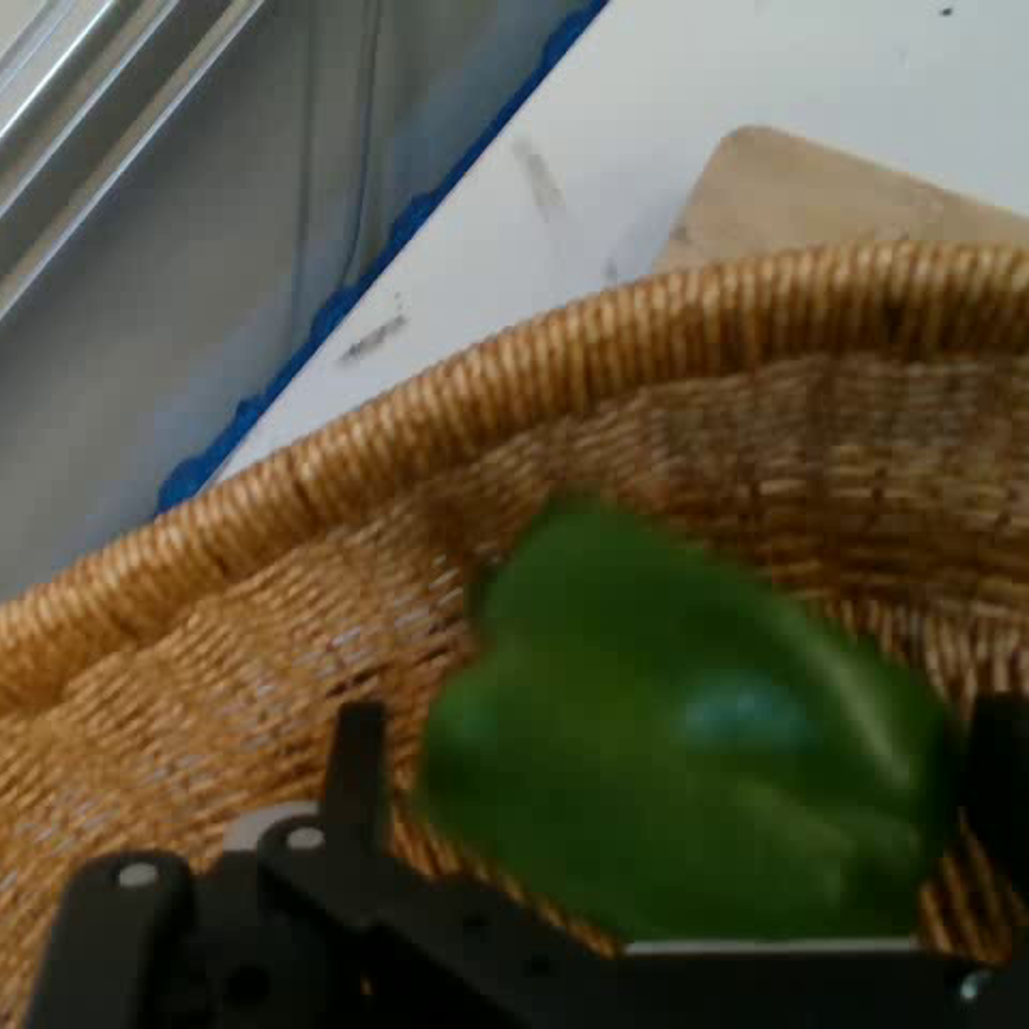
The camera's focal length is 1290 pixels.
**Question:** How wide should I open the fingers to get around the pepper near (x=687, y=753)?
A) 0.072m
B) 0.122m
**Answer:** A

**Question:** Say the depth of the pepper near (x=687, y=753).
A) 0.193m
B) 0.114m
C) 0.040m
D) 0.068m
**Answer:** A

